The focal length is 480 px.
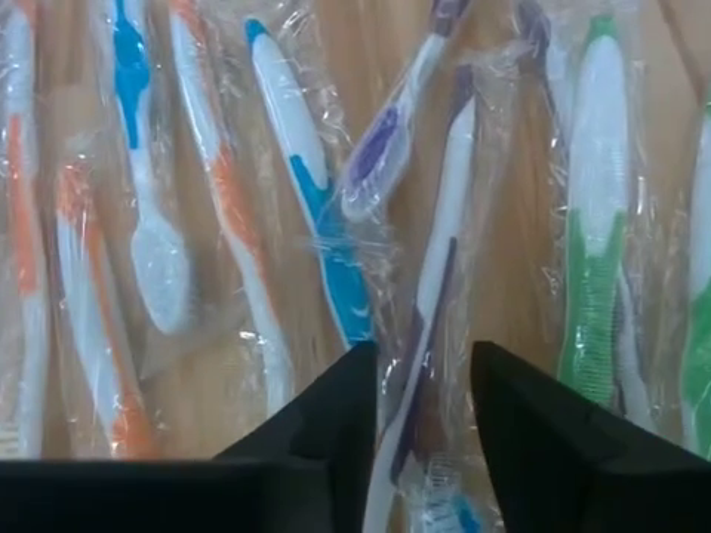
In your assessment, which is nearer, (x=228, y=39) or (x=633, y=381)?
(x=633, y=381)

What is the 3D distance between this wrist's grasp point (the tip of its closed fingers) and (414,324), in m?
0.013

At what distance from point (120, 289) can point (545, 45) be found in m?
0.143

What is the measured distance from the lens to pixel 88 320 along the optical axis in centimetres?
13.9

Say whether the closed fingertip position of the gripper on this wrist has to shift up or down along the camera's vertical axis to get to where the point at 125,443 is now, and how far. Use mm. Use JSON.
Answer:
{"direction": "down", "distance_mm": 26}

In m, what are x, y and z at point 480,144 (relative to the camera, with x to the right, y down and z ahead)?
(0.035, -0.034, 0.132)

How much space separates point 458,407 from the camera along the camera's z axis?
0.382 ft

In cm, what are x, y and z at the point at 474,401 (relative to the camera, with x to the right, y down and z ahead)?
(2.5, 2.9, 9.9)

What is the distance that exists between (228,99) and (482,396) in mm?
114

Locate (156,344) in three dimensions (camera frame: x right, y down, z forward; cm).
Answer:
(-5.4, 2.1, 13.5)

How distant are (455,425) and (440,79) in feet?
0.319

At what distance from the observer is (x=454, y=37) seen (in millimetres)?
144

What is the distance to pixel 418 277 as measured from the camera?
124mm

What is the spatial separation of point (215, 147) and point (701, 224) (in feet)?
0.455

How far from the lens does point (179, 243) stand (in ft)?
0.457

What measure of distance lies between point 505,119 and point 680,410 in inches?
3.48

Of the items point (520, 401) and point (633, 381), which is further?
point (633, 381)

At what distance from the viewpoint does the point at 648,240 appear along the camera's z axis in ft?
0.404

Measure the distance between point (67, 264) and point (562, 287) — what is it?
14.0 cm

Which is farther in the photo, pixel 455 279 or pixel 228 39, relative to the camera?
pixel 228 39

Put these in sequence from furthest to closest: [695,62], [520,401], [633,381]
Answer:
[695,62], [633,381], [520,401]

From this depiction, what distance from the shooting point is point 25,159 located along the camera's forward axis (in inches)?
6.32

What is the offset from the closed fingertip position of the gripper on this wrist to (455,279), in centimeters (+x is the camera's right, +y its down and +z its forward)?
(0.8, -1.7, 1.5)

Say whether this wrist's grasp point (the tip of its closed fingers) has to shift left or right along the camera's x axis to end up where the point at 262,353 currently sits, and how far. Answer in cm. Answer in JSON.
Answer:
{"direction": "left", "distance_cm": 4.2}

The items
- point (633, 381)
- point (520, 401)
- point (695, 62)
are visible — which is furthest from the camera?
point (695, 62)

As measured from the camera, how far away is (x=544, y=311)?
118mm

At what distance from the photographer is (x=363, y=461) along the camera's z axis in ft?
0.261
